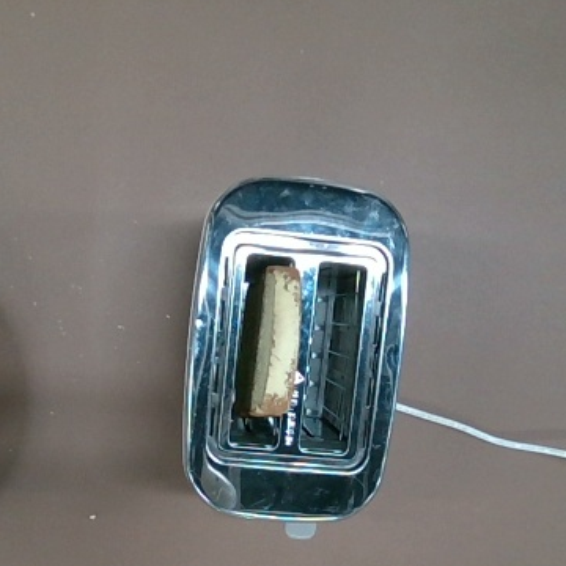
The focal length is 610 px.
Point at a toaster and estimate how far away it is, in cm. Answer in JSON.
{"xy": [301, 285], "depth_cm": 40.6}
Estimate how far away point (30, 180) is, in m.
0.586
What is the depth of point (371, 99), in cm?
60.0
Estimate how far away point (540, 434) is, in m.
0.645
